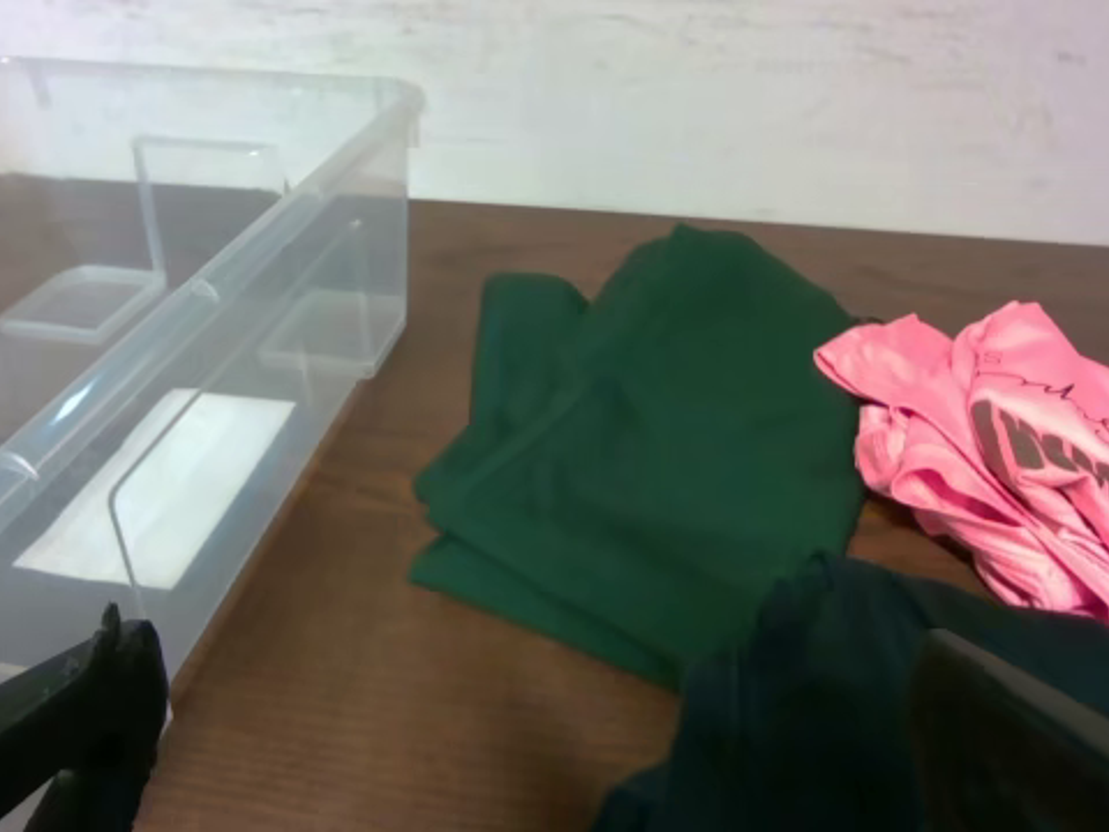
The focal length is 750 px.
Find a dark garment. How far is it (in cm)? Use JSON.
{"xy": [641, 484], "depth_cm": 31.6}
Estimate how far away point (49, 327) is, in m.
0.442
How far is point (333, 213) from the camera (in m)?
0.319
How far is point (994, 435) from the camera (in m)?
0.302
